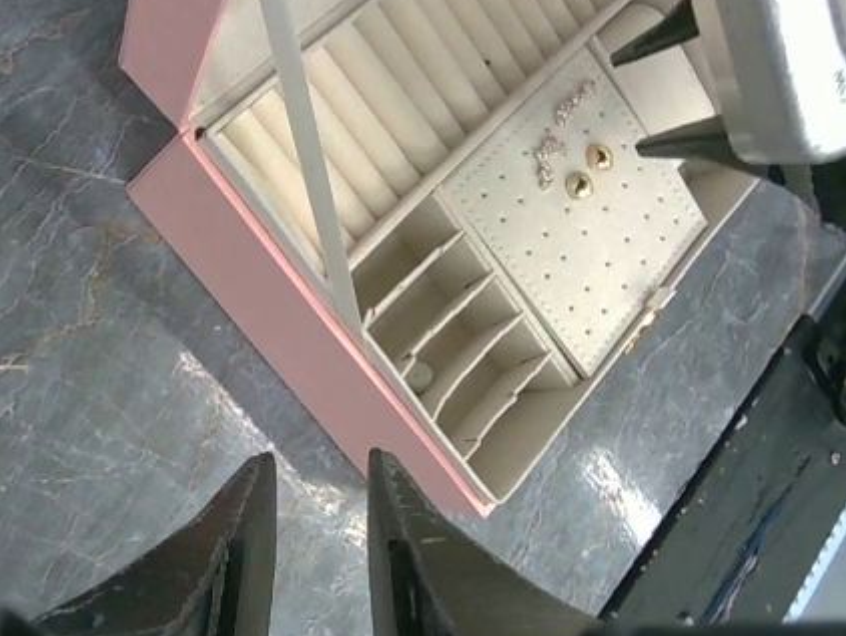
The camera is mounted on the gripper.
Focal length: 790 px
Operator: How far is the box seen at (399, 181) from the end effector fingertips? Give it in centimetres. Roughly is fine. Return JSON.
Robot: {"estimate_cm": 17}
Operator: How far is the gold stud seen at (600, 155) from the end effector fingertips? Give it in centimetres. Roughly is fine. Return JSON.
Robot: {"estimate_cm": 23}
